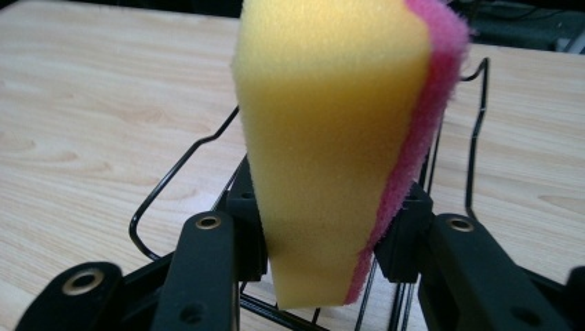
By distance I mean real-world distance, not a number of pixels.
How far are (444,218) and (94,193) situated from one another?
23.7cm

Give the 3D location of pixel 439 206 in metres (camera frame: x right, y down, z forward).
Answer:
(0.094, 0.026, 0.190)

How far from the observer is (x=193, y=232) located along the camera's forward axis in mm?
68

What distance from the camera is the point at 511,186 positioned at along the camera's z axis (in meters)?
0.194

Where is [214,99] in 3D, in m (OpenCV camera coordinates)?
(-0.071, -0.060, 0.277)

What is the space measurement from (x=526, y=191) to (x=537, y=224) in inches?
0.93

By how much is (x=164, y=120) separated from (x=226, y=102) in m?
0.057

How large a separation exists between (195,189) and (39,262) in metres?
0.106

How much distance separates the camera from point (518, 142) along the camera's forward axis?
21.6cm

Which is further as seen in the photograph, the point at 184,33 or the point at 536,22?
the point at 536,22

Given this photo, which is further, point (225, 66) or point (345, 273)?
point (225, 66)

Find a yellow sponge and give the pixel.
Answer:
[331, 130]

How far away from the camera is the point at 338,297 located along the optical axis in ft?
0.296

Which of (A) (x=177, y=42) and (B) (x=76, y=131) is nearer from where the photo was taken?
(B) (x=76, y=131)

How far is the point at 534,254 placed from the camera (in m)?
0.167

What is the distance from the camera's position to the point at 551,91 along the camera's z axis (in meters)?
0.245

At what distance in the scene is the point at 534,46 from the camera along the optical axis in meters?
1.330

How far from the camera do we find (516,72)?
264 millimetres
